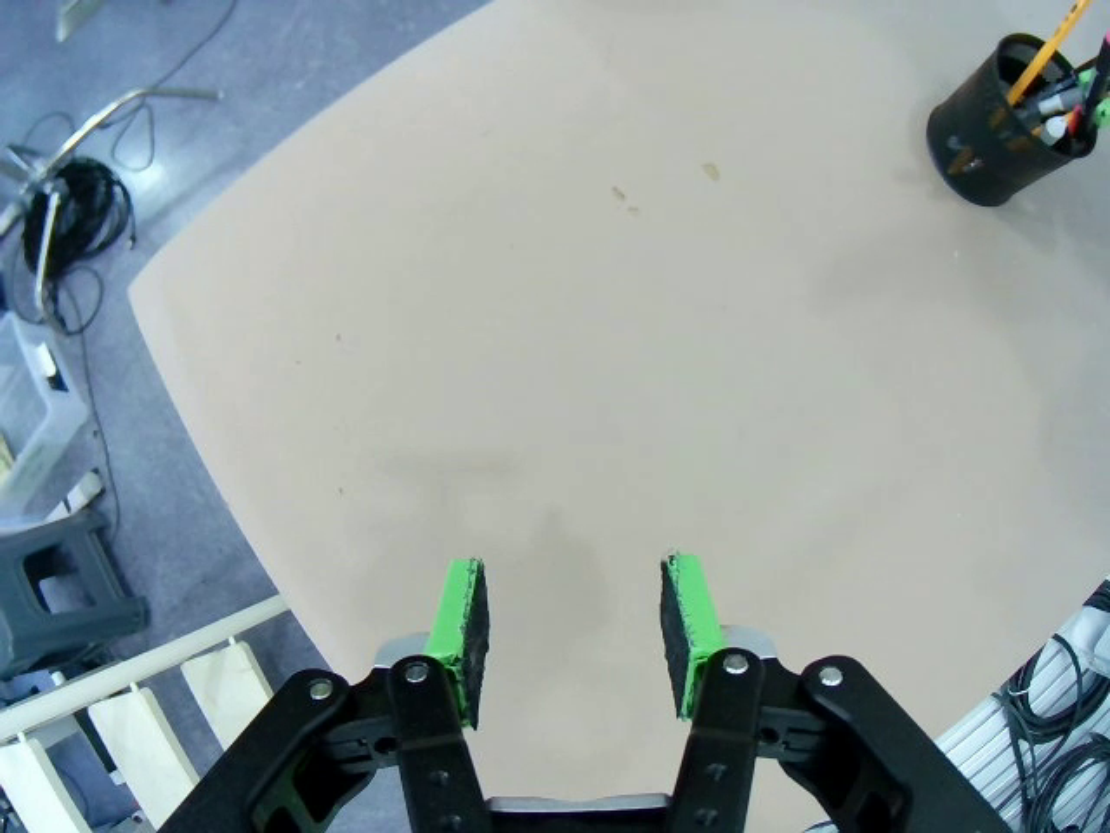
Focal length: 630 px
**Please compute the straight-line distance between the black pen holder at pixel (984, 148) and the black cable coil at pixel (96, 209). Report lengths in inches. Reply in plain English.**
Best guess: 72.7 inches.

